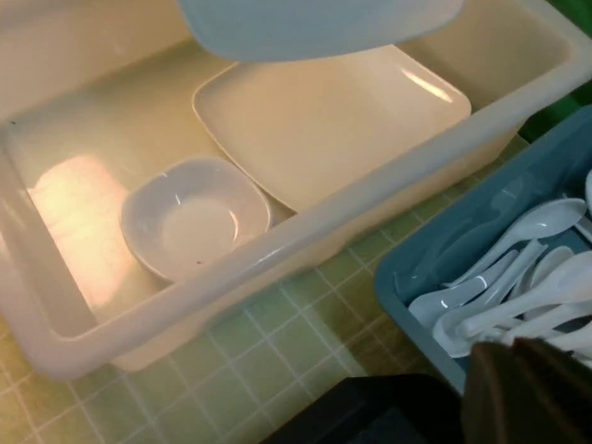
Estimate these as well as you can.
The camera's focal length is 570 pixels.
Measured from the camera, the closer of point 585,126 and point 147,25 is point 585,126.
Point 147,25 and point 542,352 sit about 65 cm from each other.
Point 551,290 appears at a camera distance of 50 cm.
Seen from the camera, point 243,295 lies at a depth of 50 cm.
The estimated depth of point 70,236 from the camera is 57 cm.
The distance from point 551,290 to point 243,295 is 27 cm.
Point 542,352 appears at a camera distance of 10 cm.
